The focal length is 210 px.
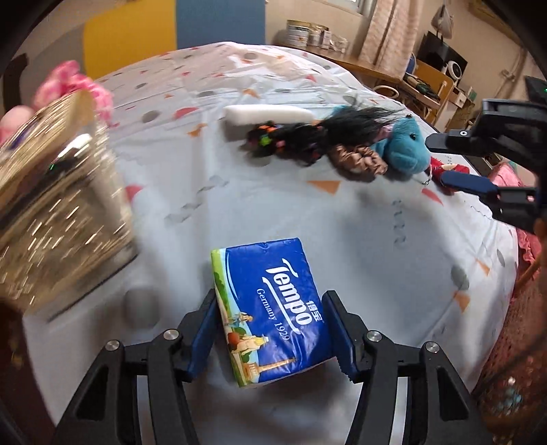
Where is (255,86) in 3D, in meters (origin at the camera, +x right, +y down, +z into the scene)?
(-0.027, -0.266, 0.295)

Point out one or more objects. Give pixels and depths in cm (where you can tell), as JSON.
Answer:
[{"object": "ornate gold tissue box", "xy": [51, 219]}, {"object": "blue Tempo tissue pack", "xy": [274, 312], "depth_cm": 9.2}, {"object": "blue plush", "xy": [403, 151], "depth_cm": 18.8}, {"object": "white sponge", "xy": [267, 115], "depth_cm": 20.3}, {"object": "brown scrunchie", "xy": [359, 161], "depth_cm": 18.8}]

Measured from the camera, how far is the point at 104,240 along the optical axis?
9.5 cm

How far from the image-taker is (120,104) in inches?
11.25

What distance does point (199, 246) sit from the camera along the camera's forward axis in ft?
0.466

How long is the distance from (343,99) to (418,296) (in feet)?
1.234

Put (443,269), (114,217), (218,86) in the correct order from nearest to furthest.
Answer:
(114,217) < (443,269) < (218,86)

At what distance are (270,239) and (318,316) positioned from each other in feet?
0.234

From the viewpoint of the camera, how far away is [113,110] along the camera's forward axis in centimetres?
27.2

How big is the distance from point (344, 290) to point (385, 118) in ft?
0.687

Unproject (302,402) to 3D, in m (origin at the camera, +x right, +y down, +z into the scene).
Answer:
(0.018, 0.093, 0.093)

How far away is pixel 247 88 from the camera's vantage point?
289 mm

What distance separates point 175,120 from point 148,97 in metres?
0.178

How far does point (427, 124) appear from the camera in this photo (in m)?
0.392

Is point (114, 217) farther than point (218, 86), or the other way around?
point (218, 86)

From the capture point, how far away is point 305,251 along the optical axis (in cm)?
15.1

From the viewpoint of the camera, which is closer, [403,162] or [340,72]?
[403,162]

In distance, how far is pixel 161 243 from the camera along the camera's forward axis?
139 mm
